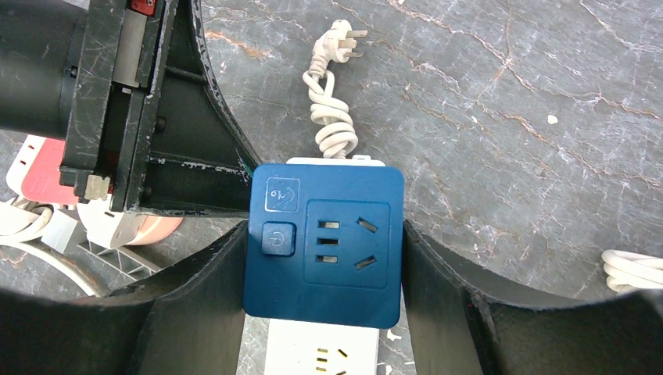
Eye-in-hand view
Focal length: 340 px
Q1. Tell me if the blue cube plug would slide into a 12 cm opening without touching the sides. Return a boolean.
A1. True

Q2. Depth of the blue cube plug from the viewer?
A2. 12.7 cm.

